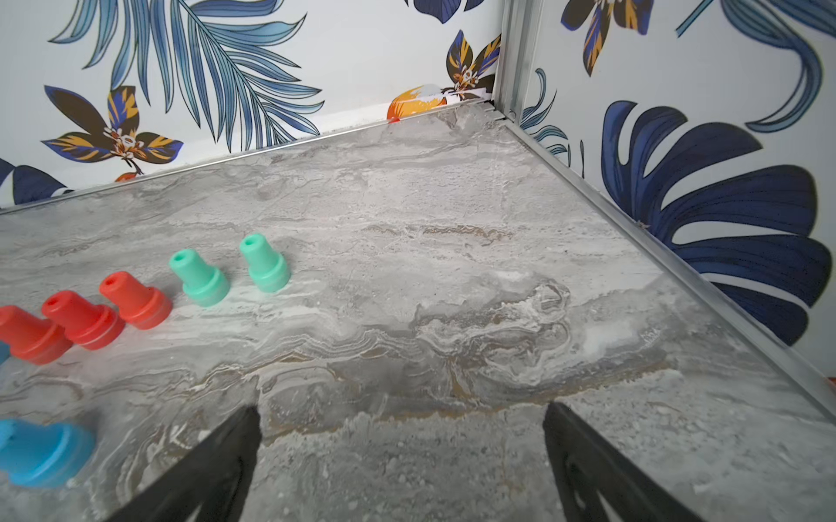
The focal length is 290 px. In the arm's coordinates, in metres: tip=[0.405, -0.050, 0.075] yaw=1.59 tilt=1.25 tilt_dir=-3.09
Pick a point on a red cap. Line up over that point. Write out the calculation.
Red cap: pixel (143, 303)
Where the gripper would land: (418, 470)
Offset right in the image: about -0.188 m
Offset up in the image: about 0.088 m
Image right, in the arm's axes = (cos(yaw), sin(yaw)) = (cos(1.59), sin(1.59)) = (-0.019, 1.000)
Image up, in the arm's axes = (-sin(yaw), cos(yaw)) = (-1.000, -0.019)
Move = offset right * image right + offset up * image up = -0.188 * (-0.019, 1.000) + 0.088 * (-1.000, -0.019) = (-0.084, -0.190) m
New position = tip + move = (0.405, -0.050) + (-0.084, -0.190) = (0.321, -0.240) m
Distance to move = sqrt((-0.084)^2 + (-0.190)^2) = 0.208 m
Already lined up (within 0.02 m)? 0.208 >= 0.02, so no
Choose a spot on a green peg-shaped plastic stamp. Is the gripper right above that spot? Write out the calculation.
Green peg-shaped plastic stamp: pixel (268, 265)
Where the gripper would land: (418, 470)
Offset right in the image: about -0.104 m
Offset up in the image: about 0.111 m
Image right, in the arm's axes = (cos(yaw), sin(yaw)) = (cos(1.59), sin(1.59)) = (-0.019, 1.000)
Image up, in the arm's axes = (-sin(yaw), cos(yaw)) = (-1.000, -0.019)
Move = offset right * image right + offset up * image up = -0.104 * (-0.019, 1.000) + 0.111 * (-1.000, -0.019) = (-0.109, -0.106) m
New position = tip + move = (0.405, -0.050) + (-0.109, -0.106) = (0.296, -0.156) m
Distance to move = sqrt((-0.109)^2 + (-0.106)^2) = 0.152 m
Lined up (within 0.02 m)? 0.152 >= 0.02, so no
